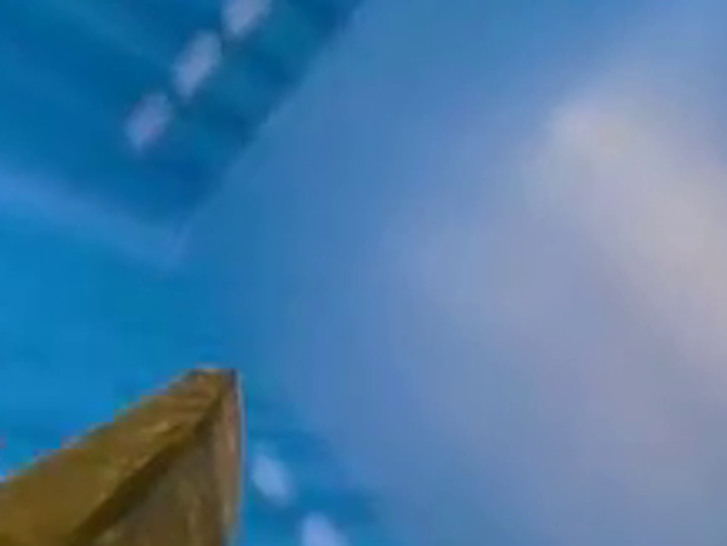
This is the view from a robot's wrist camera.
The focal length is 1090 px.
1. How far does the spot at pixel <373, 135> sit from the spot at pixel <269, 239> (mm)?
approx. 66 millimeters
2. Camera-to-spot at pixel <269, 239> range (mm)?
approx. 488 millimeters
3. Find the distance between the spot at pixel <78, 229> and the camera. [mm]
approx. 450 millimeters
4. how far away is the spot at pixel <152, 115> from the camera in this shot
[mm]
approx. 456 millimeters
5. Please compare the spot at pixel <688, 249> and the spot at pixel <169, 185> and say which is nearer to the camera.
the spot at pixel <688, 249>
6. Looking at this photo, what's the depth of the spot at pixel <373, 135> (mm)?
approx. 475 millimeters
